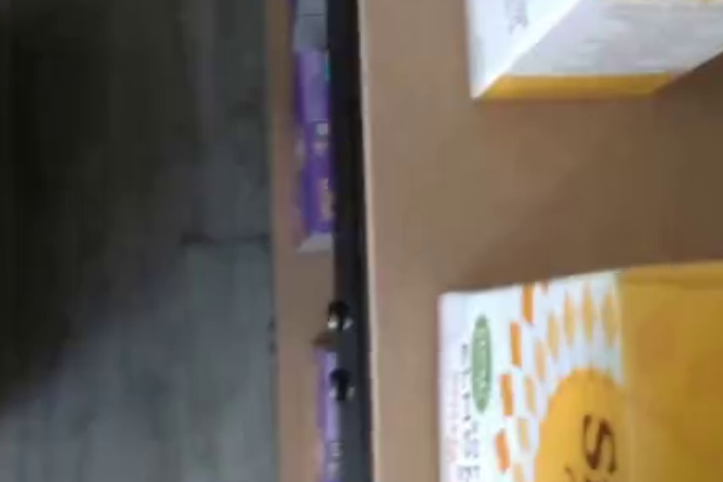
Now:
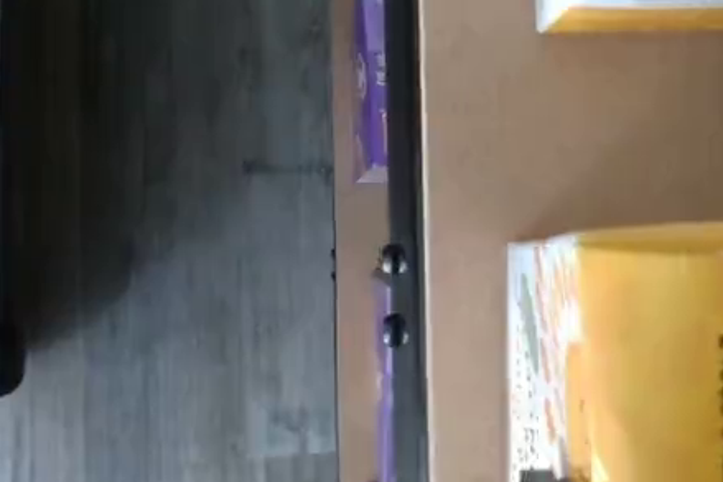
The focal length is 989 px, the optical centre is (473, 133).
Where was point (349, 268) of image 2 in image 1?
[291, 338]
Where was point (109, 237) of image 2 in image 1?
[41, 315]
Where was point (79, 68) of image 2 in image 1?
[12, 144]
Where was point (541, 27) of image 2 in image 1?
[474, 93]
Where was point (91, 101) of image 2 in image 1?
[24, 176]
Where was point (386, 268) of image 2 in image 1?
[331, 325]
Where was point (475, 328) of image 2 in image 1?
[420, 376]
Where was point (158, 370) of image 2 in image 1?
[92, 451]
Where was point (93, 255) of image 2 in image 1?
[24, 334]
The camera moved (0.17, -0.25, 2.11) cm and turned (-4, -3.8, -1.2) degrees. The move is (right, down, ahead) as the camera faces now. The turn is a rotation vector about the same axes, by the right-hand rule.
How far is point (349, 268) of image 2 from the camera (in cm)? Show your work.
In image 1: (291, 338)
Lens distortion: small
Corrected for the turn = (291, 338) rotated by (4, 3.8, 1.2) degrees = (356, 262)
Disparity in x = 356 - 349 = 7 px, too small to triangulate
Estimated depth ≈ 88.0 cm
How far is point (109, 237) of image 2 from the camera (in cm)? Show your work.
In image 1: (41, 315)
Lens distortion: small
Corrected for the turn = (41, 315) rotated by (4, 3.8, 1.2) degrees = (118, 233)
Disparity in x = 118 - 109 = 9 px, too small to triangulate
Estimated depth ≈ 92.1 cm
